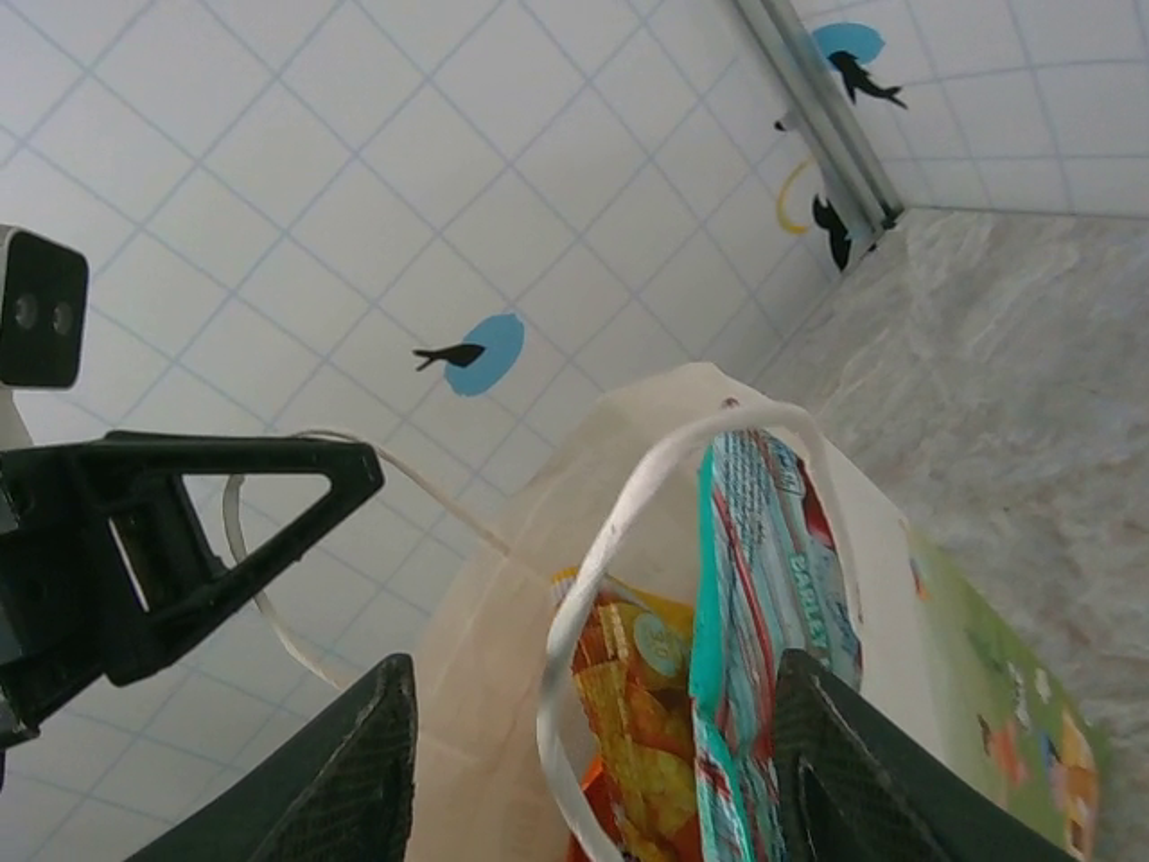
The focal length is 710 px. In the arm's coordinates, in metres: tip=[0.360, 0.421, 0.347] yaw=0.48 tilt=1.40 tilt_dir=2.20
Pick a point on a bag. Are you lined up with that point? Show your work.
Bag: pixel (523, 629)
Where the gripper would land if lowered vertically: below the picture
Gap right in the picture ≈ -0.122 m
Gap up in the picture ≈ 0.120 m
Picture right, in the arm's axes = (cos(yaw), sin(yaw)) = (cos(0.48), sin(0.48)) = (0.887, 0.462)
Picture up, in the arm's axes = (-sin(yaw), cos(yaw)) = (-0.462, 0.887)
Move = gap right × picture right + gap up × picture up = -0.122 × (0.887, 0.462) + 0.120 × (-0.462, 0.887) = (-0.164, 0.050) m
Goal = tip + move = (0.360, 0.421) + (-0.164, 0.050) = (0.196, 0.471) m
Length of the move = √((-0.164)² + 0.050²) = 0.171 m
Lined up (within 0.02 m)? 0.171 ≥ 0.02, so no
